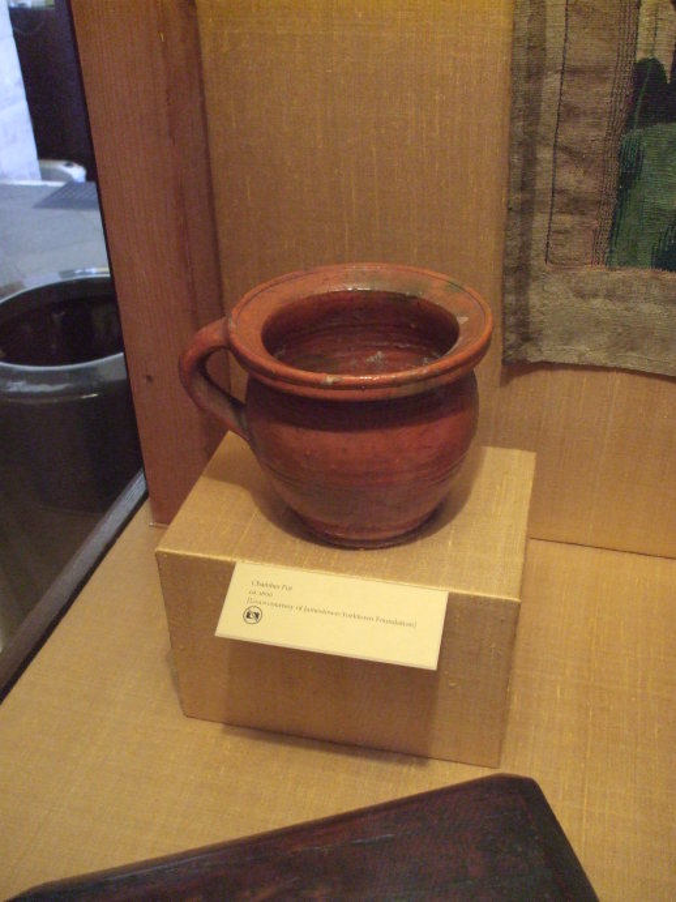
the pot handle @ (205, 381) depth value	102.0cm.
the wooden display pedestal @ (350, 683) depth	103.4cm.
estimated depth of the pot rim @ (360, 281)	102.5cm.
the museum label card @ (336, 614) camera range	97.3cm.
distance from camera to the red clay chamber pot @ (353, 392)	90.5cm.
